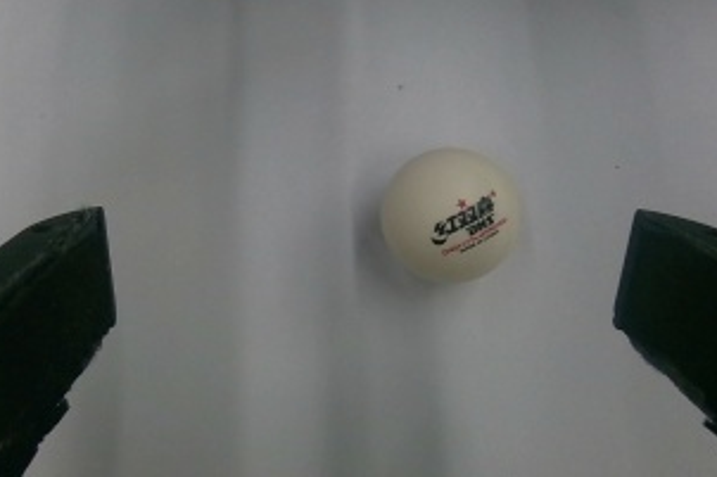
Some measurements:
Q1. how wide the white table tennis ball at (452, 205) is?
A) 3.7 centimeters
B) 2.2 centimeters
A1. A

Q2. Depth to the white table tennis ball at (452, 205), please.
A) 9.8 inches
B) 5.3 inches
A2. B

